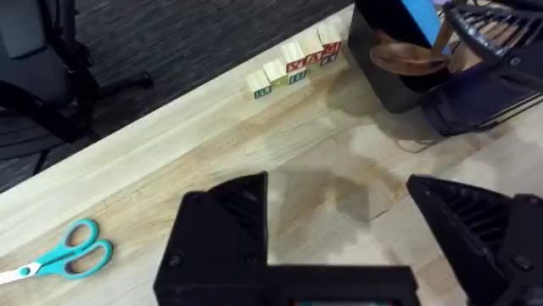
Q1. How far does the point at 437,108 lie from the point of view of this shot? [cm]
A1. 43.1 cm.

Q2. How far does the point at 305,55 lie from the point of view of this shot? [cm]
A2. 44.7 cm.

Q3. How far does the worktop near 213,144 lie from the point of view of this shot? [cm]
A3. 48.2 cm.

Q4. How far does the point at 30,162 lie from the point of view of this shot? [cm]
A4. 132.1 cm.

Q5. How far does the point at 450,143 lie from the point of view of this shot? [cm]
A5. 48.0 cm.

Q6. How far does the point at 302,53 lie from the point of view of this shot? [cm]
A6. 44.9 cm.

